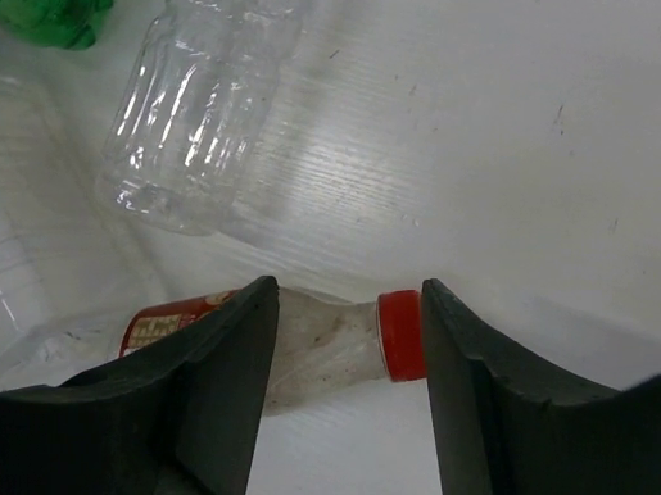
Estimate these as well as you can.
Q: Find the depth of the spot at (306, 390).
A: 8.8 inches.
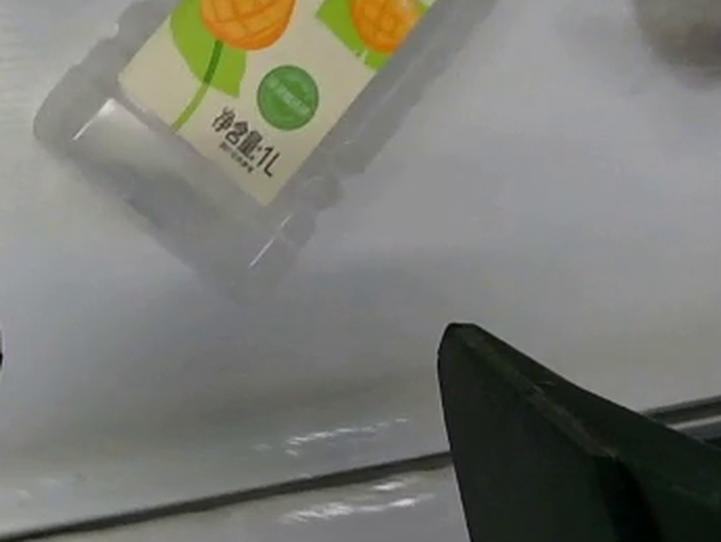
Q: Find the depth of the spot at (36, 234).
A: 10.5 inches.
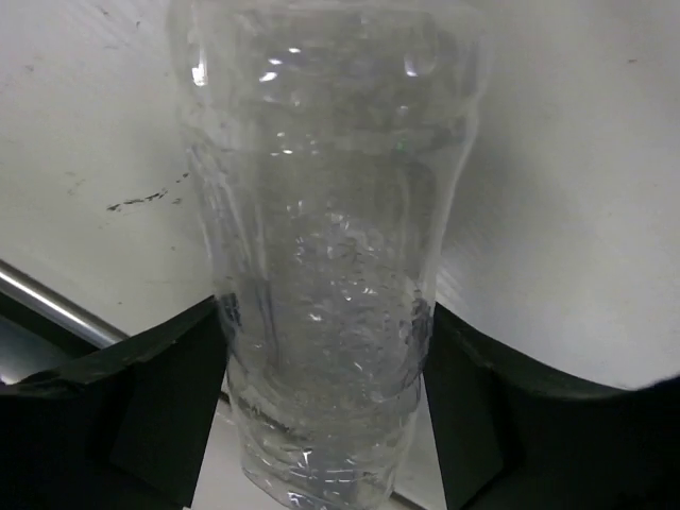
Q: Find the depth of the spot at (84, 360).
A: 3.4 inches.
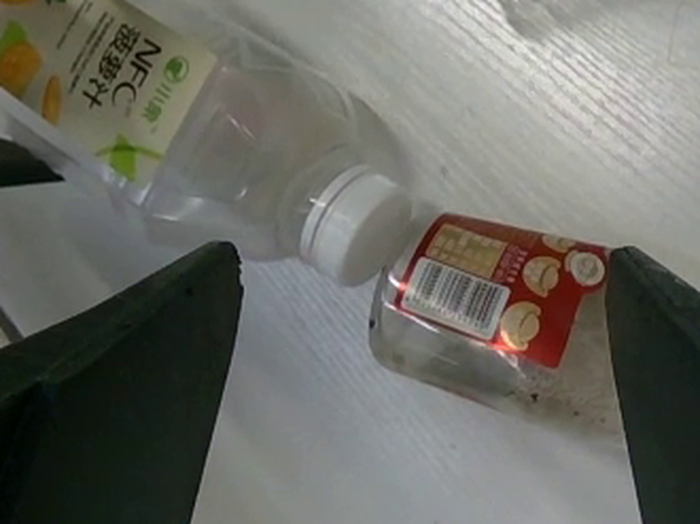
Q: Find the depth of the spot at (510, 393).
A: 10.0 inches.
